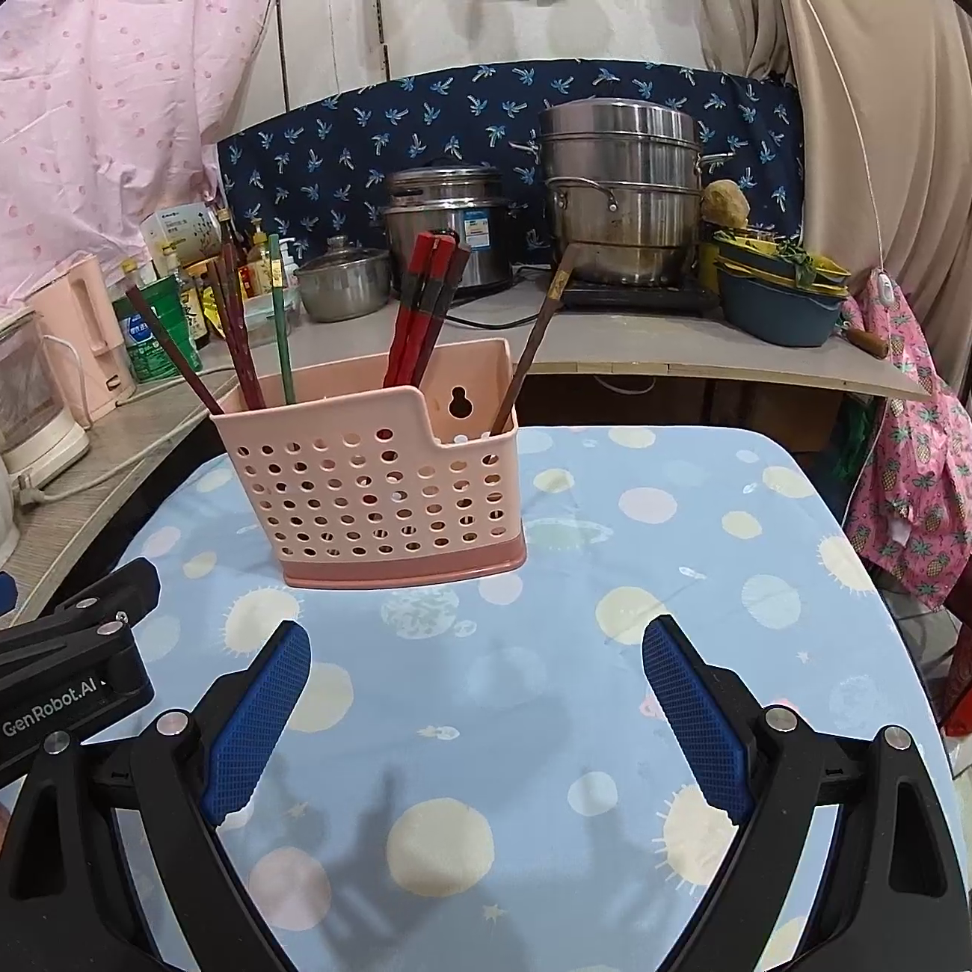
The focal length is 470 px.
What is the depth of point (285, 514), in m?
0.29
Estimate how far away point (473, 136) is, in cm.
79.5
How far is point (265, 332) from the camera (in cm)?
71.6
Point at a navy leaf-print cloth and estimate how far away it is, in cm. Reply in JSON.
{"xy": [311, 170], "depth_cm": 86.9}
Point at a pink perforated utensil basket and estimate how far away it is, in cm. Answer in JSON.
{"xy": [361, 484], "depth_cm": 27.3}
